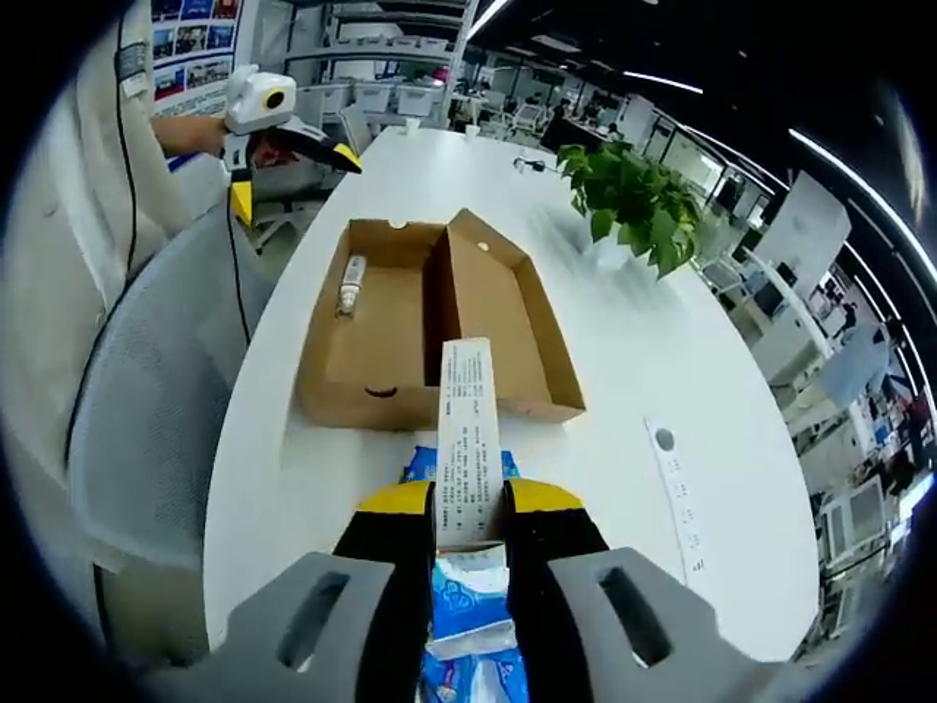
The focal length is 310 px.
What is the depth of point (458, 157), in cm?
102.4
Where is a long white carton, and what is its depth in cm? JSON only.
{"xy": [469, 432], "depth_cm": 13.2}
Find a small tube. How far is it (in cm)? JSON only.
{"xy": [353, 281], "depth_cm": 41.0}
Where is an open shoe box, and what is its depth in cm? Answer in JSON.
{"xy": [425, 314], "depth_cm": 44.0}
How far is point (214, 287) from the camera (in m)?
0.306
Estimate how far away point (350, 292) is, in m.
0.401
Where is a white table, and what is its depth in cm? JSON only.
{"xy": [264, 484], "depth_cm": 24.3}
